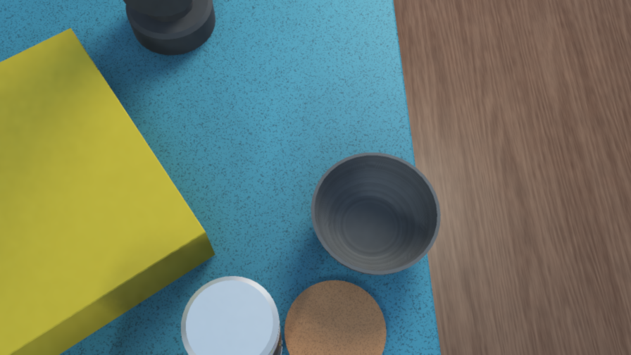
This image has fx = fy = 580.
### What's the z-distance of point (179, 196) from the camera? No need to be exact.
About 49 cm.

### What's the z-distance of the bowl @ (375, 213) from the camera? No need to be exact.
About 55 cm.

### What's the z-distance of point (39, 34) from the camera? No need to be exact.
About 63 cm.

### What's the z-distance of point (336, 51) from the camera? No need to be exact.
About 63 cm.

